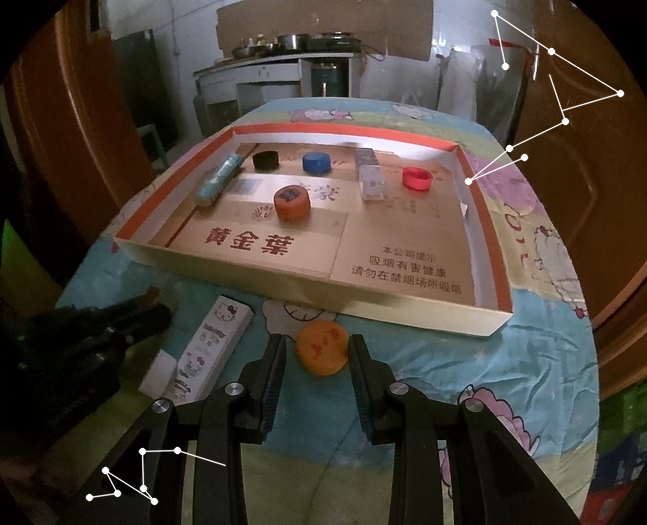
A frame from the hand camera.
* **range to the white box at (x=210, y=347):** 5.1 inches.
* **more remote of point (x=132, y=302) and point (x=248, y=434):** Point (x=132, y=302).
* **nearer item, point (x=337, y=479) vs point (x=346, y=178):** Point (x=337, y=479).
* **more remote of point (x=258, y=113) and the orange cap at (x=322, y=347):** Point (x=258, y=113).
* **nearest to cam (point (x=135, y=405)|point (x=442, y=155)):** Point (x=135, y=405).
